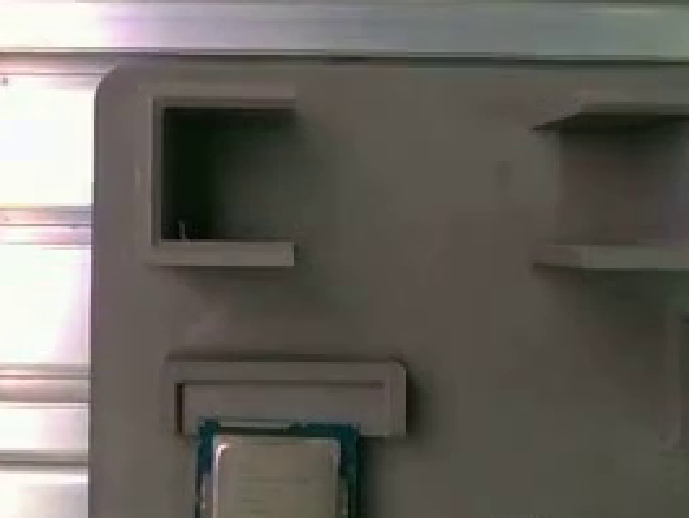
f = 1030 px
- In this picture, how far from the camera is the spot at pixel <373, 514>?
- 26.0 centimeters
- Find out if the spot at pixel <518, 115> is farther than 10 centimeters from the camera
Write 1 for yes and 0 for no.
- 1
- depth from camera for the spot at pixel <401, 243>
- 25.8 centimeters
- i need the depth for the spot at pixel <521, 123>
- 26.0 centimeters
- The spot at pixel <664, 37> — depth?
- 27.0 centimeters
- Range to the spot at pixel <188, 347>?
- 25.4 centimeters
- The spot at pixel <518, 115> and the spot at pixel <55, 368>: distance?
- 13.2 centimeters
